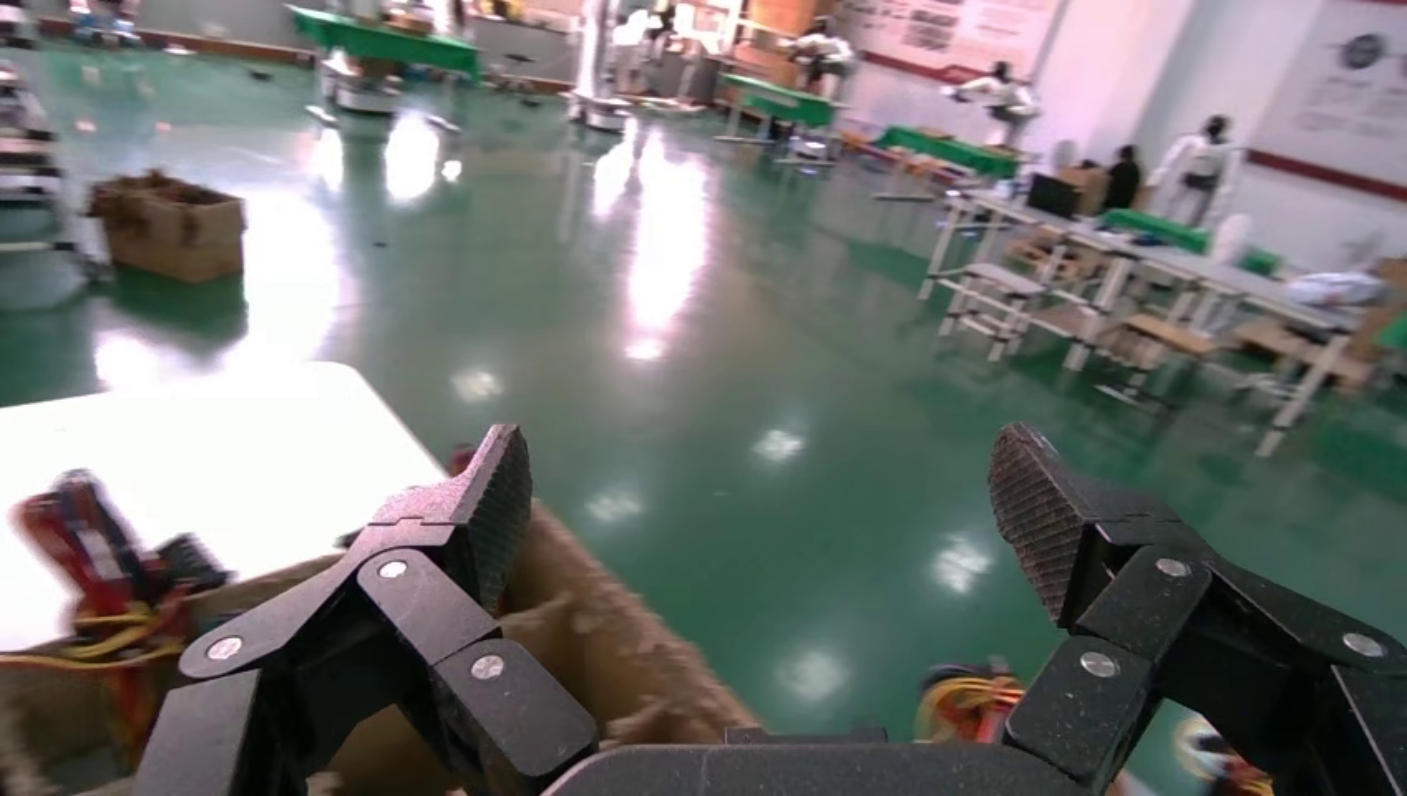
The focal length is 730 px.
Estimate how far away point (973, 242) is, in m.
5.88
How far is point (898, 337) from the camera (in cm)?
405.4
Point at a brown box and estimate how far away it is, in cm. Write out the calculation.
Position in the image: (168, 224)
Endpoints: (155, 274), (179, 180)
Apparent span = √((179 − 155)² + (274 − 180)²) = 97 px
Actual span ≈ 37.3 cm
Depth = focal length × actual span ÷ apparent span = 730 × 37.3 ÷ 97 = 280.7 cm
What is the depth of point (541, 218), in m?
4.37
